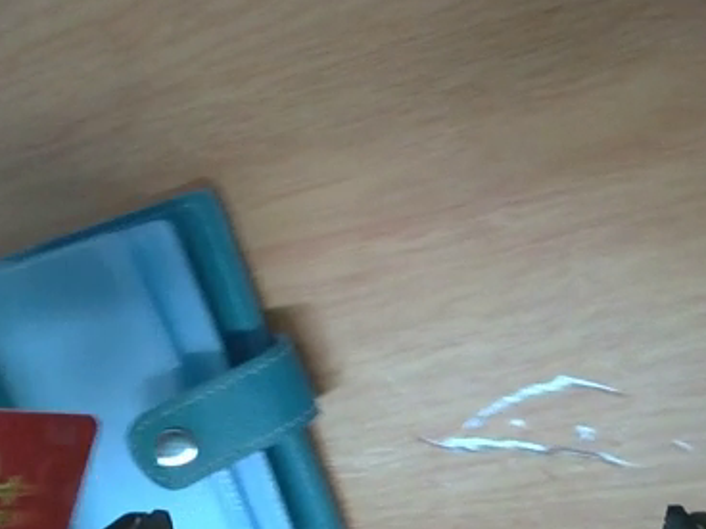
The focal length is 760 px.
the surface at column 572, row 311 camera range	17.2 centimetres
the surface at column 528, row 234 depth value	17.1 centimetres
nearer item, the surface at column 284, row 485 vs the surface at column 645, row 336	the surface at column 645, row 336
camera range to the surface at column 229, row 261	19.2 centimetres
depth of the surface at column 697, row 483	17.2 centimetres
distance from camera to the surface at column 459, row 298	18.1 centimetres
